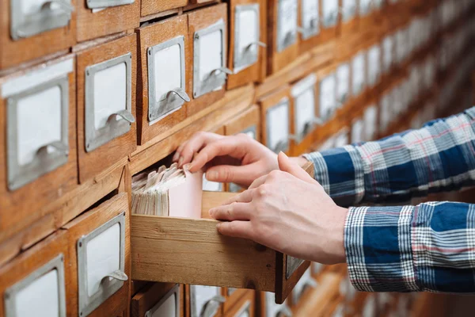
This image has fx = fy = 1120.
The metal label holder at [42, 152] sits 1050 mm from the camera.
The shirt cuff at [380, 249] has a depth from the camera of 1197 mm.
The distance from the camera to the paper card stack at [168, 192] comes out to 1270 mm.
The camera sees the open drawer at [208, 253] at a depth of 1219 mm.
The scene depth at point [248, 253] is 1215 mm.
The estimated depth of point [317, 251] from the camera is 1186 mm.
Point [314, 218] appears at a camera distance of 1194 mm.
